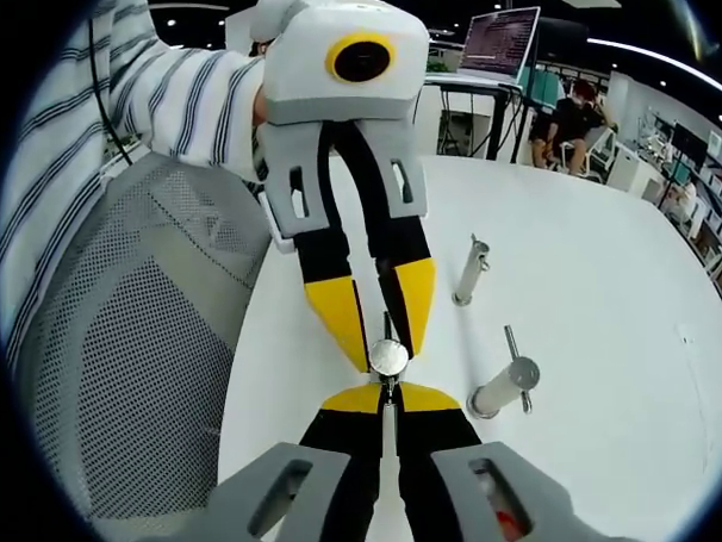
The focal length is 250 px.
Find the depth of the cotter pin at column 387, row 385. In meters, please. 0.114
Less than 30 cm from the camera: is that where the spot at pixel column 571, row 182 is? no
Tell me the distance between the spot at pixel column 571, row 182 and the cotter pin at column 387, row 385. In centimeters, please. 62.3
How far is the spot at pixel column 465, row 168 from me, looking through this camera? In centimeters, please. 41.5
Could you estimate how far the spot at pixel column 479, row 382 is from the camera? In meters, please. 0.160
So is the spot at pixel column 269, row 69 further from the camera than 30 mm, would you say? yes
